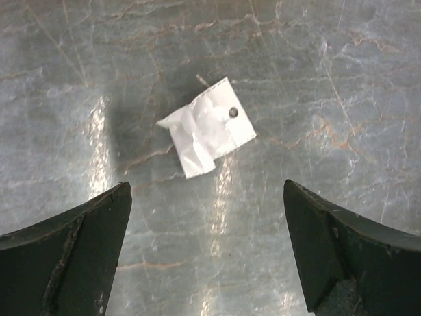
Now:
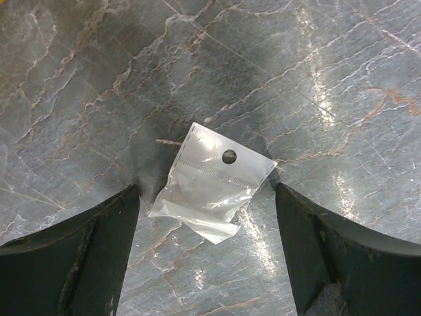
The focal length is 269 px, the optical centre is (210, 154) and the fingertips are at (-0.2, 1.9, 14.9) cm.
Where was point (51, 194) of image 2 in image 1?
[89, 68]
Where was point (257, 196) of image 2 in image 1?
[235, 154]
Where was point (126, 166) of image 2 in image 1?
[164, 81]
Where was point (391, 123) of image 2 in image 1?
[321, 145]
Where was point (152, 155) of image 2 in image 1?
[186, 83]
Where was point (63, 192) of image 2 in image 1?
[100, 72]
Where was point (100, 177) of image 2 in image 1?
[138, 77]
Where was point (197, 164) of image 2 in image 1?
[214, 103]
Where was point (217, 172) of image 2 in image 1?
[221, 118]
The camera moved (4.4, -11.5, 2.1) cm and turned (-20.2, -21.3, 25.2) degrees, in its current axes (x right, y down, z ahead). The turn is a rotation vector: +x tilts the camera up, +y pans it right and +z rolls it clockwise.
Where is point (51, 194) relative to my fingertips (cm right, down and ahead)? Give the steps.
Match in image 1: (89, 68)
Lens distortion: small
With the camera's turn undone = (89, 68) rotated by (20.2, 21.3, -25.2) degrees = (139, 11)
Parallax in y = 11 - 194 = -183 px
Pixels from centre = 11 - 154 = -143 px
Depth = (focal length * move down - pixels from centre * move ahead) / parallax = (269 * (-11.5) - (-143) * 2.1) / (-183) = (-3093.5 - (-300.3)) / (-183) = -2793.2 / (-183) = 15.3 cm
Right of the camera = (x - centre x) * depth / focal length = (51 - 210) * 15.3 / 269 = -9.0 cm
Down from the camera = (y - centre y) * depth / focal length = (194 - 154) * 15.3 / 269 = 2.3 cm
Offset = (right, down, depth) - fingertips = (-9.0, 2.3, 15.3) - (-0.2, 1.9, 14.9) = (-8.8, 0.4, 0.4) cm
Would the fingertips close on that exact spot? no
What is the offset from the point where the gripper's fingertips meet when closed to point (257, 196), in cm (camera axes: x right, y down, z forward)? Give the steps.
Match in image 1: (235, 154)
Lens distortion: small
With the camera's turn undone = (235, 154) rotated by (20.2, 21.3, -25.2) degrees = (322, 13)
Parallax in y = 13 - 196 = -183 px
Pixels from centre = 13 - 154 = -141 px
Depth = (focal length * move down - pixels from centre * move ahead) / parallax = (269 * (-11.5) - (-141) * 2.1) / (-183) = (-3093.5 - (-296.1)) / (-183) = -2797.4 / (-183) = 15.3 cm
Right of the camera = (x - centre x) * depth / focal length = (257 - 210) * 15.3 / 269 = 2.7 cm
Down from the camera = (y - centre y) * depth / focal length = (196 - 154) * 15.3 / 269 = 2.4 cm
Offset = (right, down, depth) - fingertips = (2.7, 2.4, 15.3) - (-0.2, 1.9, 14.9) = (2.9, 0.5, 0.4) cm
Would the fingertips close on that exact spot? maybe
